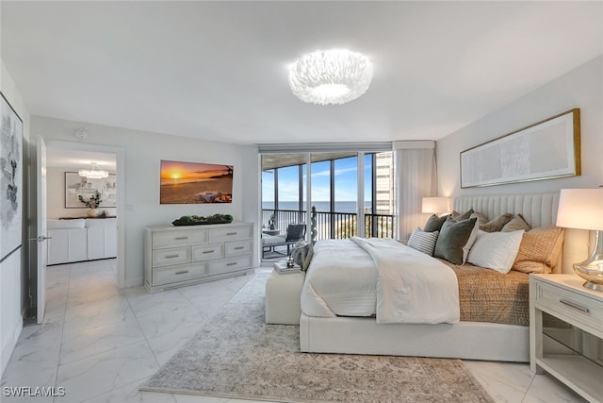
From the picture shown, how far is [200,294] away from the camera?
3.45 meters

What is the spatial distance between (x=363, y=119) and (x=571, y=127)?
1.89m

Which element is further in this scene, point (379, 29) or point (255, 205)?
point (255, 205)

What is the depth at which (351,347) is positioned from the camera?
6.81ft

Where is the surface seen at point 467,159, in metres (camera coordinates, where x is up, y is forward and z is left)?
(0.57, 3.46, -2.22)

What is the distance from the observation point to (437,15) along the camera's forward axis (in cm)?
144

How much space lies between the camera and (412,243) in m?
3.07

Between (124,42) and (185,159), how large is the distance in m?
2.68

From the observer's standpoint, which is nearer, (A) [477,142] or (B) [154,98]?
(B) [154,98]

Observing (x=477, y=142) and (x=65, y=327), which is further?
(x=477, y=142)

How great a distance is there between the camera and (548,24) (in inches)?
59.6

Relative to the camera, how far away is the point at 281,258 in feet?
16.9

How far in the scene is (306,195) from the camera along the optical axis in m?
4.91

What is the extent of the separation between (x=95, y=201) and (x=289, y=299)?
639 cm

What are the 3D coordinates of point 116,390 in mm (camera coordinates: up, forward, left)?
(-1236, 1699, 1215)

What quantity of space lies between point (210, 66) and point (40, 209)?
2.35 metres

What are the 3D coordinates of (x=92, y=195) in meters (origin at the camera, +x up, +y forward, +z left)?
(0.14, 6.50, 5.23)

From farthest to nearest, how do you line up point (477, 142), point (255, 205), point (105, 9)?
point (255, 205), point (477, 142), point (105, 9)

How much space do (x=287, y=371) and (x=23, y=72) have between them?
311 cm

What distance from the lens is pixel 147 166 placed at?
393 cm

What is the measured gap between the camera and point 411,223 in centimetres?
444

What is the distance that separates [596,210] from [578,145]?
79 cm

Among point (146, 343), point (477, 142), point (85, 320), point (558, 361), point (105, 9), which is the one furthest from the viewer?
point (477, 142)
